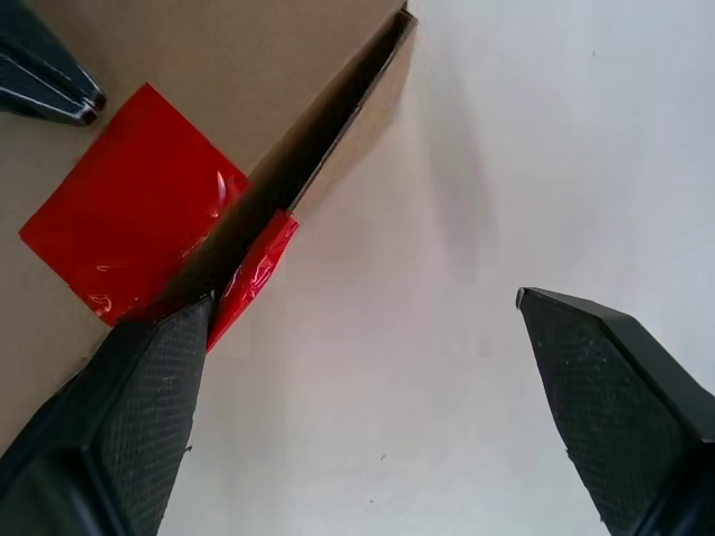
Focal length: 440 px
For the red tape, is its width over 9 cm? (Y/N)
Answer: N.
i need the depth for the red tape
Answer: 9.4 cm.
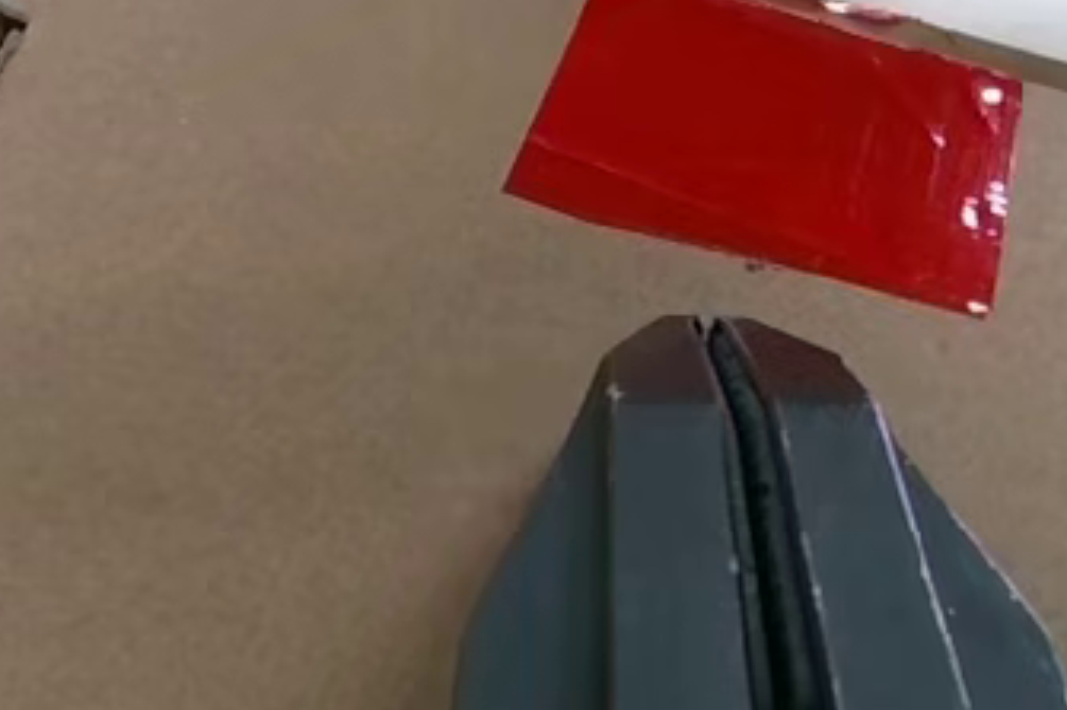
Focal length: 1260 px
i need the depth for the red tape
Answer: 12.1 cm.
